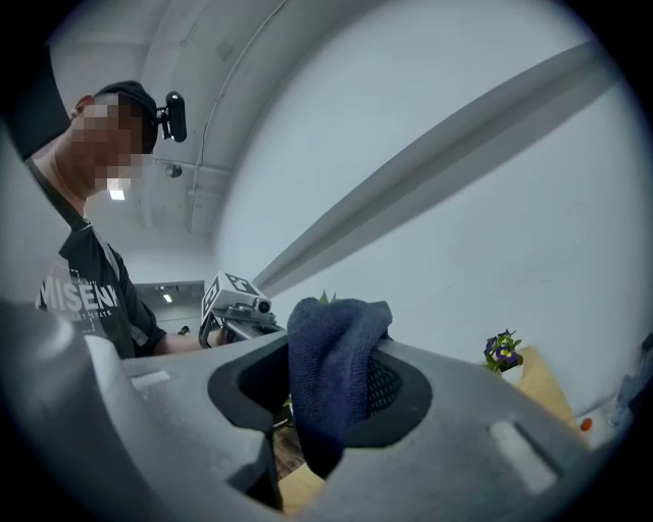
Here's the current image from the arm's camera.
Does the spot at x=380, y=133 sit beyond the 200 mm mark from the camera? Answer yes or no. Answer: yes
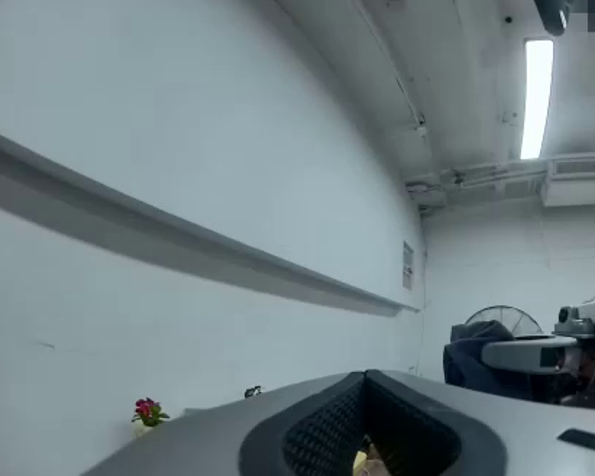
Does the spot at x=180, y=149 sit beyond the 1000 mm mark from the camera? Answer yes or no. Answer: no
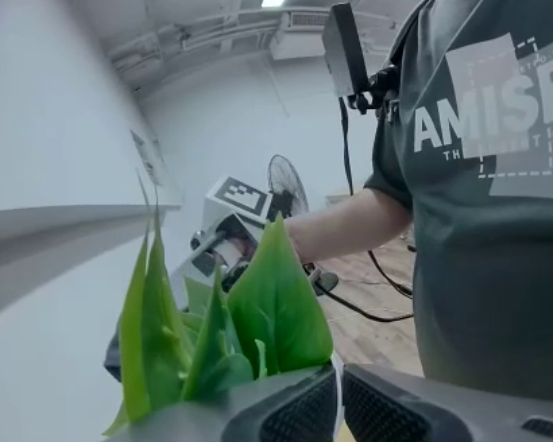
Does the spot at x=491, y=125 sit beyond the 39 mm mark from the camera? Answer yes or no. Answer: yes
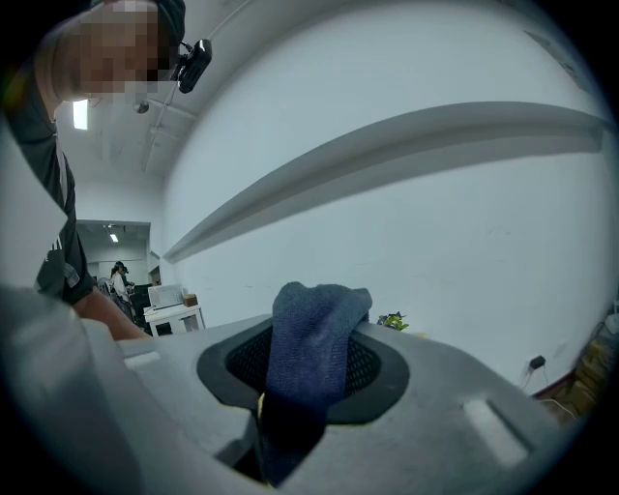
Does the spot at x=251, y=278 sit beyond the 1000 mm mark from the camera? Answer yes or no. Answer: no
